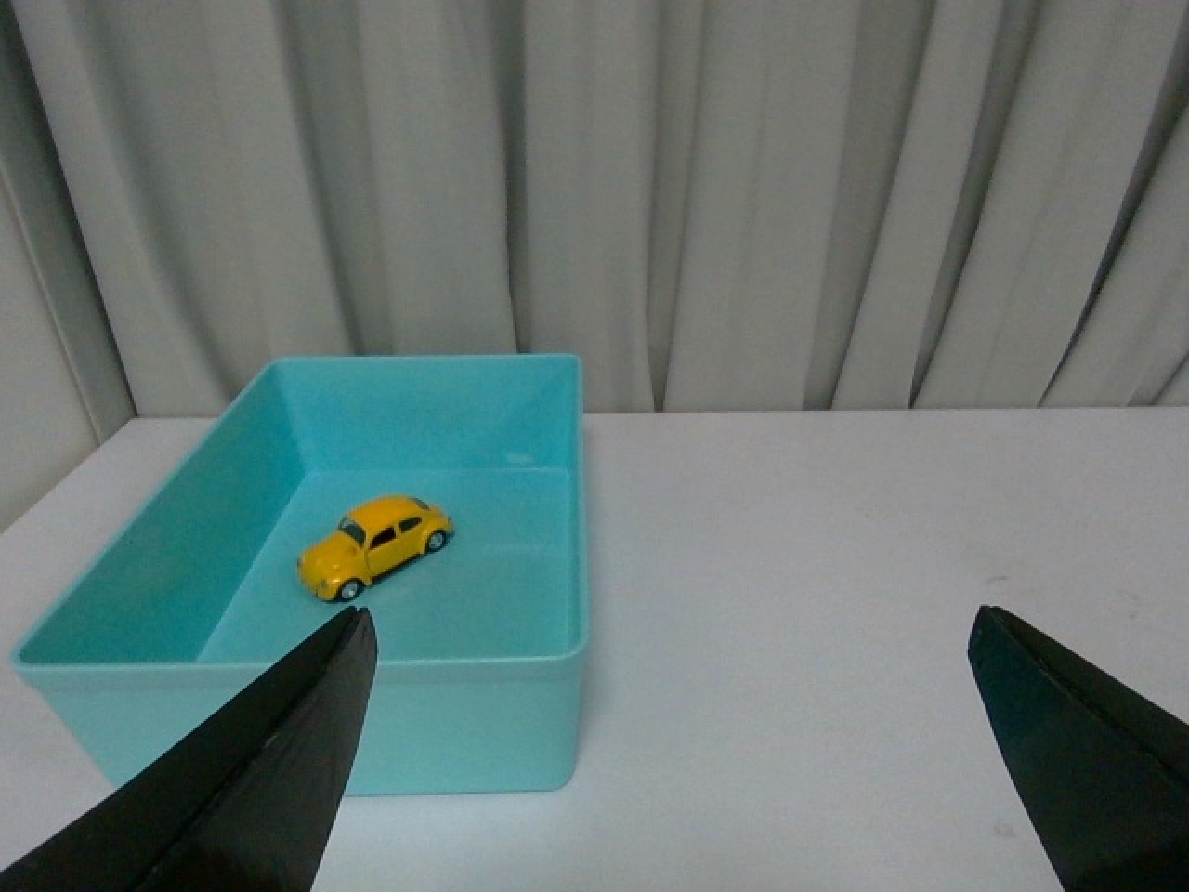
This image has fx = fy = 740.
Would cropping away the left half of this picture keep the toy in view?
No
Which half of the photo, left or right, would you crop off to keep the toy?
Right
